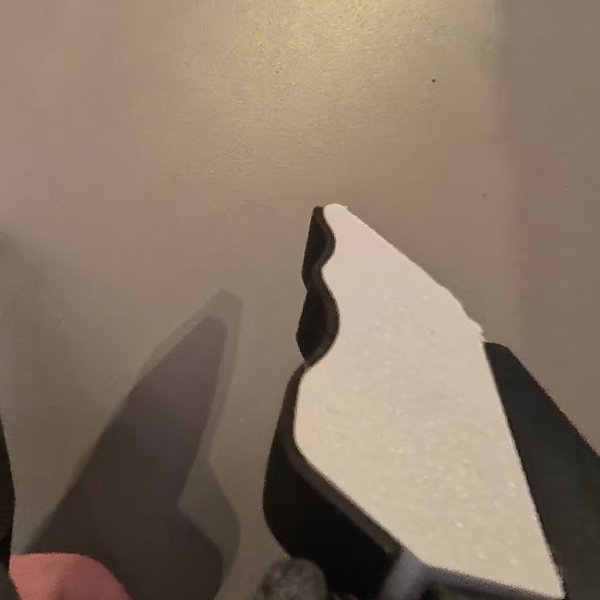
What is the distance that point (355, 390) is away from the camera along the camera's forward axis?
0.085 m

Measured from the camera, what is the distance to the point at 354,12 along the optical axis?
18.9 cm

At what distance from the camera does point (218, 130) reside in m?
0.164

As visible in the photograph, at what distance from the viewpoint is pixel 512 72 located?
0.212m

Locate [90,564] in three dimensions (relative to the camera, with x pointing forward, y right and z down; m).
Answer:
(0.137, -0.050, 0.062)

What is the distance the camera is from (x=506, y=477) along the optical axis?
0.259ft

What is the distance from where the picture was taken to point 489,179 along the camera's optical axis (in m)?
0.203

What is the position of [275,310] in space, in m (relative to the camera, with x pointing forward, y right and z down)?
(0.166, -0.008, 0.002)

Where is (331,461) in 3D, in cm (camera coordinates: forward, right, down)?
(7.5, 0.3, 1.9)

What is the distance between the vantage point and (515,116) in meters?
0.211

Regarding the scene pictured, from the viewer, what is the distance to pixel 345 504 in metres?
0.071

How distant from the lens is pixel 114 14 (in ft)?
0.503
